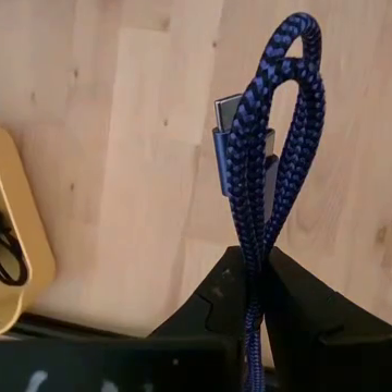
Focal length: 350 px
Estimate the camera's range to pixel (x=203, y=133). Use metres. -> 0.341
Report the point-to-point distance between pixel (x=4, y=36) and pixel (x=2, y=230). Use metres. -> 0.196
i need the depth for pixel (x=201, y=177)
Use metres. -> 0.348
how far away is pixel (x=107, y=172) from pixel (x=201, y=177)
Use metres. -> 0.097
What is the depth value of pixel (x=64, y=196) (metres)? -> 0.379
